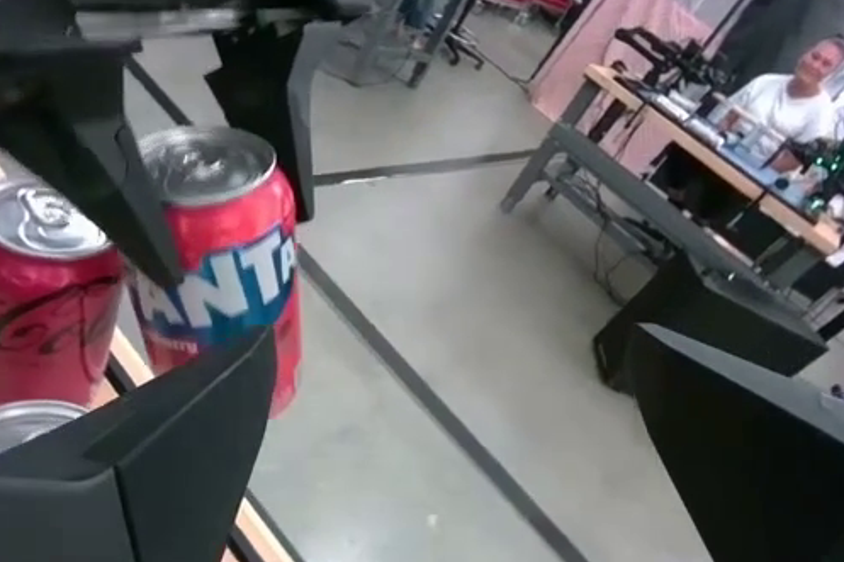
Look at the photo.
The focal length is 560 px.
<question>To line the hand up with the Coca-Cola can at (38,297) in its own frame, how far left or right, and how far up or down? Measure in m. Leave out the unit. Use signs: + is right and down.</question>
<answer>-0.161, 0.036</answer>
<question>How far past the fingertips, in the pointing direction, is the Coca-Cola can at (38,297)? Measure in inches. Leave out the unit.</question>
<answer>4.1</answer>
